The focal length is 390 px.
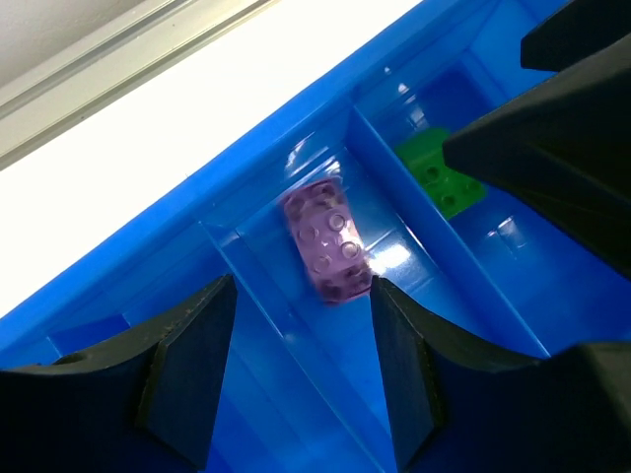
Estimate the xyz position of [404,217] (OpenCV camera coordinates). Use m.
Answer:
(0.046, -0.011, 0.209)

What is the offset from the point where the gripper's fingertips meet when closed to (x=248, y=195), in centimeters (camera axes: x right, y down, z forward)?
(-2.5, -3.7, 2.3)

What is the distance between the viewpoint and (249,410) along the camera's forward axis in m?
0.213

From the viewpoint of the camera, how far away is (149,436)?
0.074 m

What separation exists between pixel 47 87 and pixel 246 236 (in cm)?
16.2

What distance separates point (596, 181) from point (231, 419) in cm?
20.3

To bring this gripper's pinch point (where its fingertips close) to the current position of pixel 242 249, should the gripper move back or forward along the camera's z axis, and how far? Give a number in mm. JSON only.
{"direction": "forward", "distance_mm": 50}

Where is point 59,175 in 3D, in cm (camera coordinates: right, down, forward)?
(-15.5, -3.6, 22.8)

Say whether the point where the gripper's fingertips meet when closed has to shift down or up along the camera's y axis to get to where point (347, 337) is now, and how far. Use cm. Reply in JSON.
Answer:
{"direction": "down", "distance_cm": 3.7}

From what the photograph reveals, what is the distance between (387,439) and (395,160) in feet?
0.482

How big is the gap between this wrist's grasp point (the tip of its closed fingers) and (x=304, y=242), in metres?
0.049

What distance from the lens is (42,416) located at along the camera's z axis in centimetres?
5.0

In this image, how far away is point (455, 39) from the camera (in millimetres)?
173

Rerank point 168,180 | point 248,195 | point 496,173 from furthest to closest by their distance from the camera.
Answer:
point 168,180 → point 248,195 → point 496,173

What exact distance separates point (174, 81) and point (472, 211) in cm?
18.9

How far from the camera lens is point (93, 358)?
7.3 centimetres

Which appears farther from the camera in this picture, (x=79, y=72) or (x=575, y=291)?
(x=79, y=72)

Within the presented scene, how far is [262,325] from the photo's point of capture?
214 millimetres

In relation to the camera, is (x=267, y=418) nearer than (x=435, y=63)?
No

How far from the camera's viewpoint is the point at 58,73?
240 mm

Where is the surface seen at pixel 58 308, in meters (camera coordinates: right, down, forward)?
(-0.095, 0.026, 0.139)

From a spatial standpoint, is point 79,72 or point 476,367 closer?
point 476,367

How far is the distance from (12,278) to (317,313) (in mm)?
182

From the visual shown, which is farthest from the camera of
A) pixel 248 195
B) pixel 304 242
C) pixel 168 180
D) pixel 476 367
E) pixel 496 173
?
pixel 168 180

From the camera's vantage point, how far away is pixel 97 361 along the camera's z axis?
0.070 meters

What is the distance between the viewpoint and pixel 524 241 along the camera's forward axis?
212mm

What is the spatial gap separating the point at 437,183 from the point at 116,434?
0.170m
